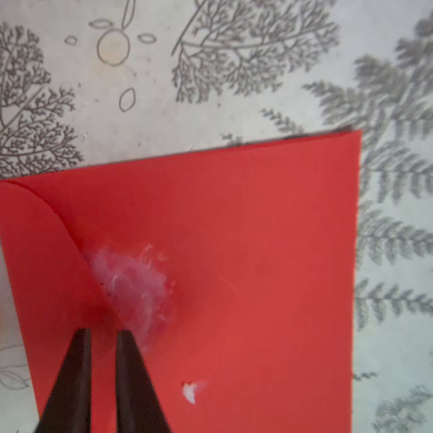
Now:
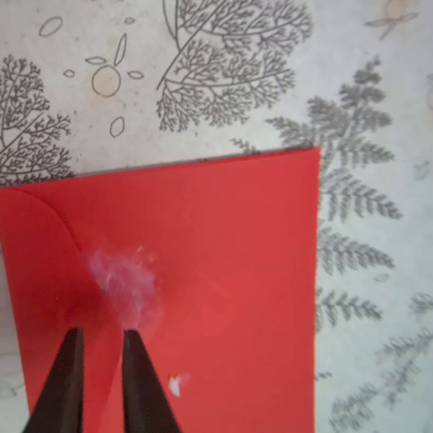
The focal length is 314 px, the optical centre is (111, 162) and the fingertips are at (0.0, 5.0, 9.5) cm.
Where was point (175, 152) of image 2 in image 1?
[194, 126]
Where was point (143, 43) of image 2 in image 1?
[155, 0]
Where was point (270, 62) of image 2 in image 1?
[308, 15]
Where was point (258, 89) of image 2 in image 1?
[293, 49]
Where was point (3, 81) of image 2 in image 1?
out of view
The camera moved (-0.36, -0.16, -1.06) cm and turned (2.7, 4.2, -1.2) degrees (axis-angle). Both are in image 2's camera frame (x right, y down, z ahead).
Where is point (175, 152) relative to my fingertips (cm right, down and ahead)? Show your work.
Same point in image 1: (194, 126)
Lens distortion: small
With the camera's turn undone = (194, 126) rotated by (-2.7, -4.2, 1.2) degrees = (170, 143)
Parallax in y = 143 - 152 = -9 px, too small to triangulate
Estimated depth: about 10.1 cm
Right of the camera = (x - centre x) * depth / focal length = (175 - 111) * 10.1 / 314 = 2.1 cm
Down from the camera = (y - centre y) * depth / focal length = (152 - 162) * 10.1 / 314 = -0.3 cm
Offset = (right, down, depth) - fingertips = (2.1, -0.3, 10.1) - (0.0, 5.0, 9.5) = (2.1, -5.3, 0.6) cm
Between the fingers? no
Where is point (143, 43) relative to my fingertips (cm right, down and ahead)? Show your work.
Same point in image 1: (155, 0)
Lens distortion: small
With the camera's turn undone = (155, 0) rotated by (-2.7, -4.2, 1.2) degrees = (134, 20)
Parallax in y = 20 - 43 = -23 px
Pixels from centre = 20 - 162 = -142 px
Depth = (focal length * move down - pixels from centre * move ahead) / parallax = (314 * (-0.16) - (-142) * (-1.06)) / (-23) = (-50.24 - 150.52) / (-23) = -200.76 / (-23) = 8.7 cm
Right of the camera: about 0.9 cm
Down from the camera: about -3.1 cm
Offset = (right, down, depth) - fingertips = (0.9, -3.1, 8.7) - (0.0, 5.0, 9.5) = (0.9, -8.1, -0.8) cm
Between the fingers? no
